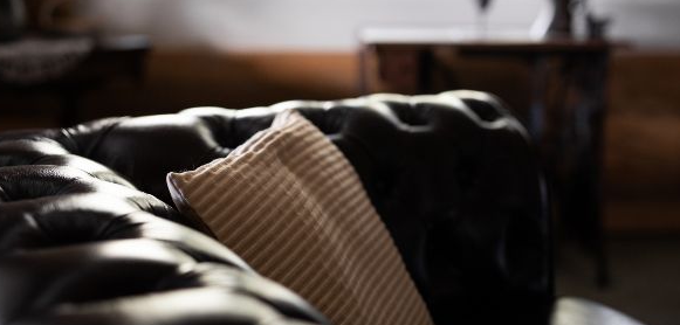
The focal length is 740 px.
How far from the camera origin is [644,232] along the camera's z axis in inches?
101

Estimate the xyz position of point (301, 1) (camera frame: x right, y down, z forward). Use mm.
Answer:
(-137, -569, 2628)

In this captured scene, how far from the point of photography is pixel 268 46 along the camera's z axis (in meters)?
2.63

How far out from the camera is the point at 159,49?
2.60m

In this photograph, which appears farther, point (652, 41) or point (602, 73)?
point (652, 41)

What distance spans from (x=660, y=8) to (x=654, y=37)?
0.10 m

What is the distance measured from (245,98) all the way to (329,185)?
6.16 feet

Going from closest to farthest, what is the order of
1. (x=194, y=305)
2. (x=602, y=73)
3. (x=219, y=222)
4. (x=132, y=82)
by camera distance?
(x=194, y=305), (x=219, y=222), (x=602, y=73), (x=132, y=82)

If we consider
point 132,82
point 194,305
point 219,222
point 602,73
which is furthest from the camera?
point 132,82

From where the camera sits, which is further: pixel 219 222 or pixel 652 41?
pixel 652 41

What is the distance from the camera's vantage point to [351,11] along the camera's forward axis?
264cm

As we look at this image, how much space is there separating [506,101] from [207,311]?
2345 mm

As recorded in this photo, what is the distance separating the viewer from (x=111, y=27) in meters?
2.57

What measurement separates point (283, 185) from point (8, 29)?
71.4 inches

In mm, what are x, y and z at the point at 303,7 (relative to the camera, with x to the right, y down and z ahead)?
(-128, -548, 2630)

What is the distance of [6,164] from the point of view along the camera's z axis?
2.41 ft

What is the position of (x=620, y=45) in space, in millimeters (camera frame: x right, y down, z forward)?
(759, -318, 2015)

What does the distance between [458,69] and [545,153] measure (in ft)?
1.39

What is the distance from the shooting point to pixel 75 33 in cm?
235

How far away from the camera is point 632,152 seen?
105 inches

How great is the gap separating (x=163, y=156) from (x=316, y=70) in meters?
1.80

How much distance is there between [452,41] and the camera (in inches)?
78.2
